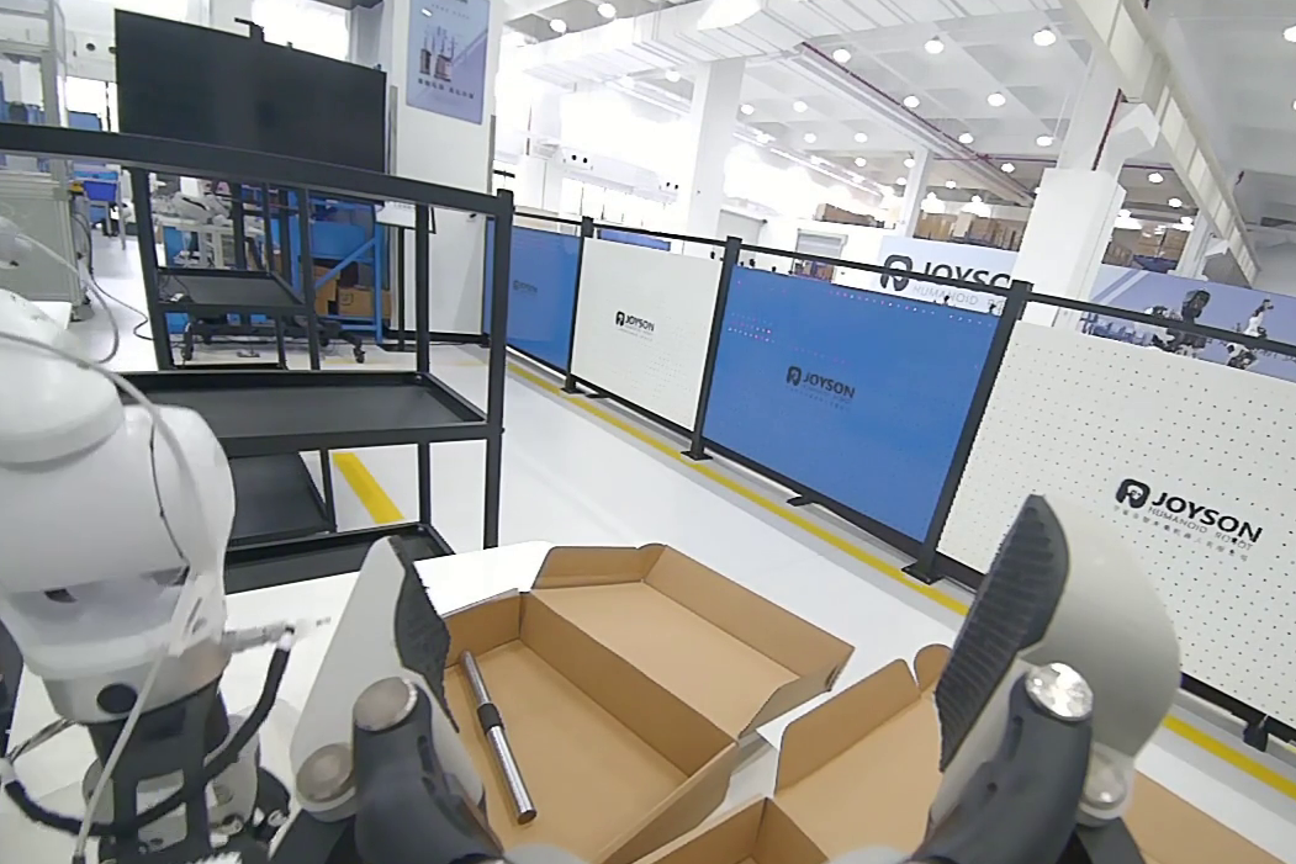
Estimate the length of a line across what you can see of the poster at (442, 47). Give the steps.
True size ≈ 33.0 cm
Edges: (409, 45), (487, 50)
Size in pixels = √((487 - 409)² + (50 - 45)²) = 78 px
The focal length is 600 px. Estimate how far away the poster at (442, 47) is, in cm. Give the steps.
Depth = focal length × true size / size in pixels = 600 × 33.0 / 78 = 253.8 cm
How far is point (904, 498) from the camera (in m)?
2.132
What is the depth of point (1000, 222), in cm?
541.0
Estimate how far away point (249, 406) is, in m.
0.832
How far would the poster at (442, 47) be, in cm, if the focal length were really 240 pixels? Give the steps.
Depth = focal length × true size / size in pixels = 240 × 33.0 / 78 = 101.5 cm
